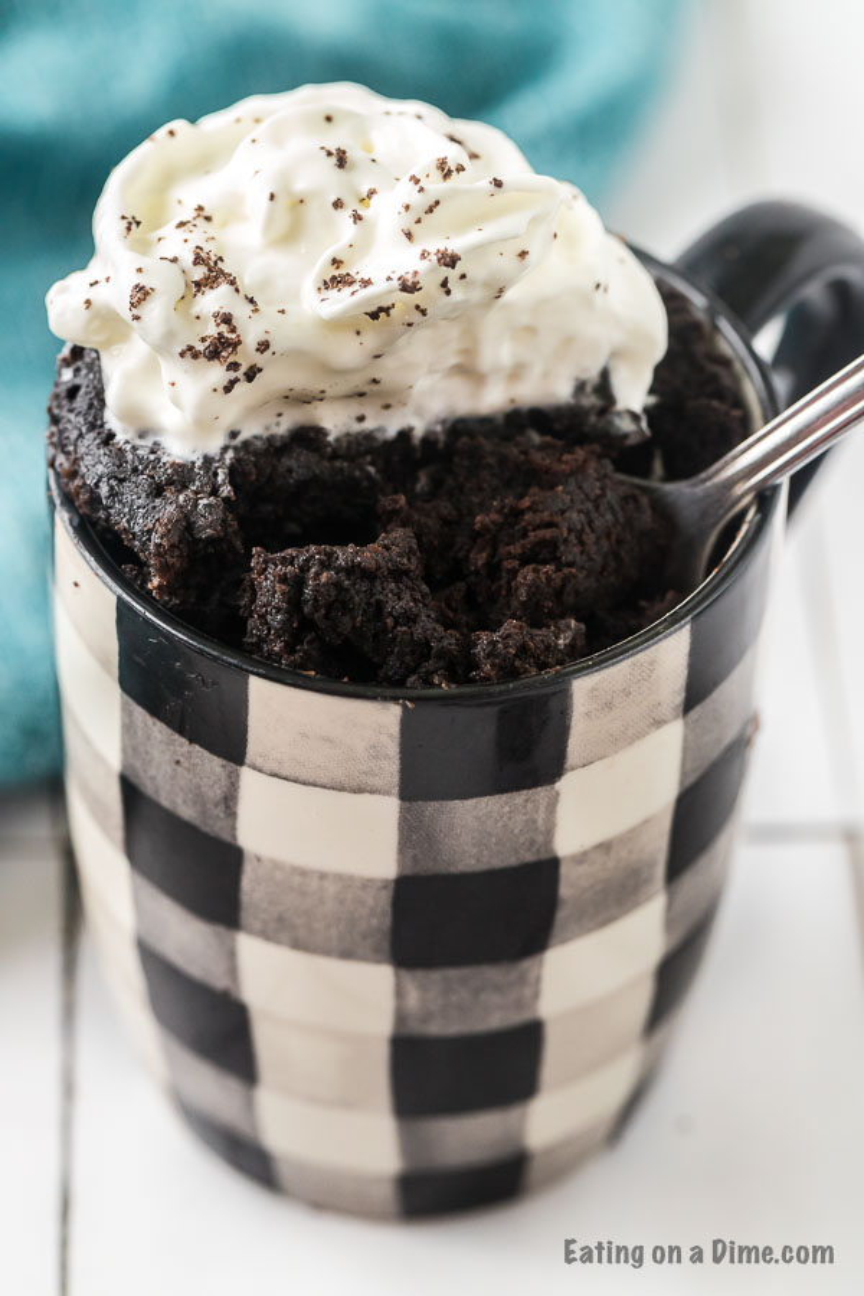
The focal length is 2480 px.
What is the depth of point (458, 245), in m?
0.282
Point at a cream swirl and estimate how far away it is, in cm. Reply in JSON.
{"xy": [346, 274], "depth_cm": 28.6}
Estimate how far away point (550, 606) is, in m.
0.287
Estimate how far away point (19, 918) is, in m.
0.388
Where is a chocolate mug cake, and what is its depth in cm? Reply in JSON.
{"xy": [378, 392], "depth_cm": 29.5}
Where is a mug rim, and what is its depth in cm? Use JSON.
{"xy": [520, 683], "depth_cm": 27.2}
